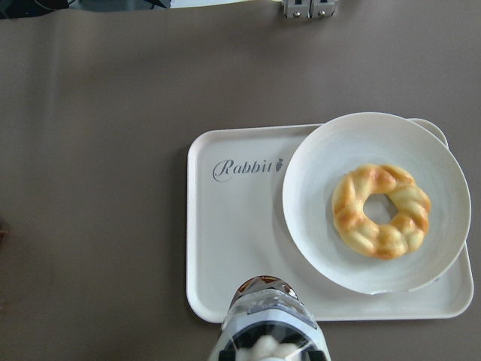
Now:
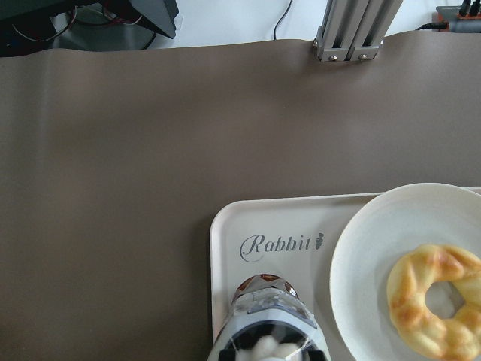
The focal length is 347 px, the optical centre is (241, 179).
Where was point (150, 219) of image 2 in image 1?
[139, 148]
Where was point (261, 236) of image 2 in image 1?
[230, 161]
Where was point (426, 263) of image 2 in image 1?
[363, 176]
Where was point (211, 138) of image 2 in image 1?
[192, 82]
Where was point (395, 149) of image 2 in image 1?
[348, 90]
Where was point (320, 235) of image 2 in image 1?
[280, 159]
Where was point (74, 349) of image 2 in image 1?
[73, 251]
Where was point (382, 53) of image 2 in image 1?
[339, 10]
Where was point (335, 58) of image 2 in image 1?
[298, 14]
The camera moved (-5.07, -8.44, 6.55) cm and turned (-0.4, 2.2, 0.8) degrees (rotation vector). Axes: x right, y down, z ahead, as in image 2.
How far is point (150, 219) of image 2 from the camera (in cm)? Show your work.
Same point in image 1: (139, 148)
Lens distortion: small
Corrected for the turn = (139, 148) rotated by (0.4, -2.2, -0.8) degrees = (124, 147)
Disparity in y = 147 - 219 = -72 px
Pixels from centre = 147 - 179 = -32 px
Depth = (focal length · move down - pixels from centre · move ahead) / disparity = (347 · (-8.44) - (-32) · 6.55) / (-72) = (-2928.68 - (-209.6)) / (-72) = -2719.08 / (-72) = 37.8 cm
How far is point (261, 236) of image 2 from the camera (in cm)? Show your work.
Same point in image 1: (230, 161)
Lens distortion: small
Corrected for the turn = (230, 161) rotated by (0.4, -2.2, -0.8) degrees = (216, 159)
Disparity in y = 159 - 236 = -77 px
Pixels from centre = 159 - 179 = -20 px
Depth = (focal length · move down - pixels from centre · move ahead) / disparity = (347 · (-8.44) - (-20) · 6.55) / (-77) = (-2928.68 - (-131)) / (-77) = -2797.68 / (-77) = 36.3 cm
